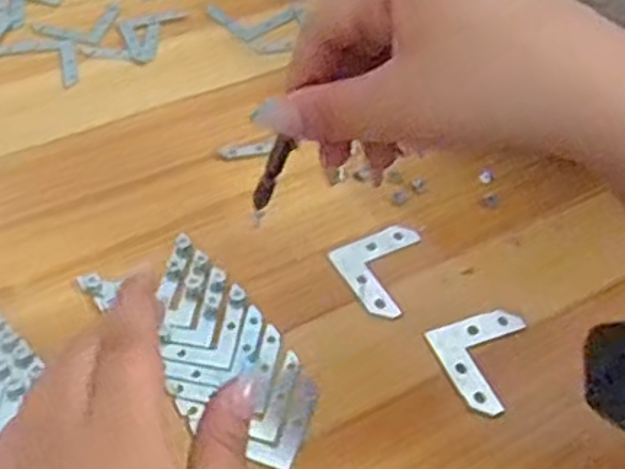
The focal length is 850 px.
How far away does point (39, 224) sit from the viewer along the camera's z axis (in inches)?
15.27

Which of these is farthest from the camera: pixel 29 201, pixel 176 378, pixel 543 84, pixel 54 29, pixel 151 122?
pixel 54 29

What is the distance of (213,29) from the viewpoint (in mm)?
492

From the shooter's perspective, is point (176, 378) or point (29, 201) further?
point (29, 201)

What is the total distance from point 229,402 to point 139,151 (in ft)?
0.599

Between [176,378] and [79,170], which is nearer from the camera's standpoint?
[176,378]

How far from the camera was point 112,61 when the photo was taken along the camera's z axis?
0.468 m

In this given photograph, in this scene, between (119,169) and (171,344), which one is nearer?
(171,344)

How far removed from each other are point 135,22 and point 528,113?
30.5 centimetres

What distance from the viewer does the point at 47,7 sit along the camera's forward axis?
0.495 meters

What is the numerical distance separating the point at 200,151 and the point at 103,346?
173mm

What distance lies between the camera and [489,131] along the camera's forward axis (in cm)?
25.9

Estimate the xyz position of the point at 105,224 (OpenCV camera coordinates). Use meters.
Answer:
(-0.097, -0.005, 0.394)

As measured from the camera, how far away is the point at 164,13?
1.650 feet

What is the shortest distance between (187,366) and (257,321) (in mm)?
36

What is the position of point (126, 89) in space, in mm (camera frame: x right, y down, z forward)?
(-101, -79, 458)

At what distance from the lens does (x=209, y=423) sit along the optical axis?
0.897ft

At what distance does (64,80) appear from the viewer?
0.458m

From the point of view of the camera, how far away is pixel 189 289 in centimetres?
36.7

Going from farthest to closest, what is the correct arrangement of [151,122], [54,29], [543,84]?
[54,29] > [151,122] > [543,84]

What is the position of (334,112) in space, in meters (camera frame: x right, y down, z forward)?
(0.007, -0.040, 0.281)

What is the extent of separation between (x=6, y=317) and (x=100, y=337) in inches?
3.86

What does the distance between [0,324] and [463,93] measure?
0.695 ft
